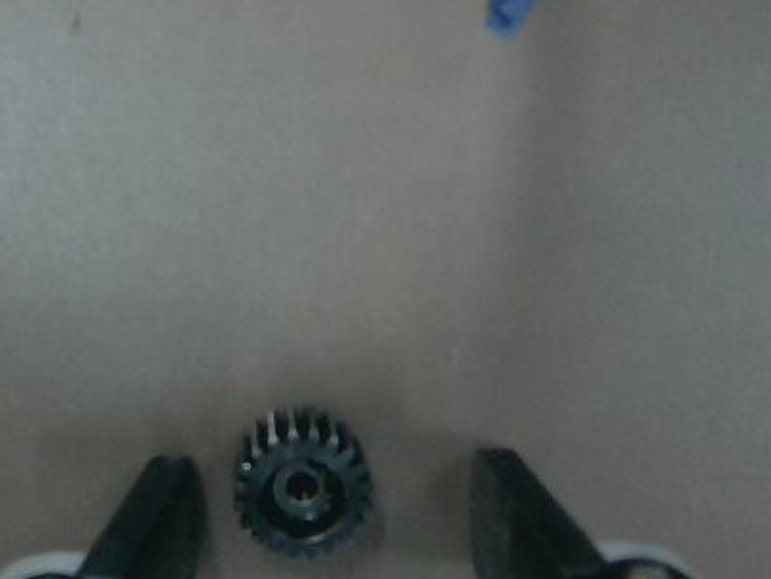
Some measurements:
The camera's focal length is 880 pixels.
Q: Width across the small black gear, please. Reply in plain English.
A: The real width of the small black gear is roughly 2.2 cm.
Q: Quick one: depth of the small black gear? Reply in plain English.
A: The distance between the lens and the small black gear is 14.4 cm.
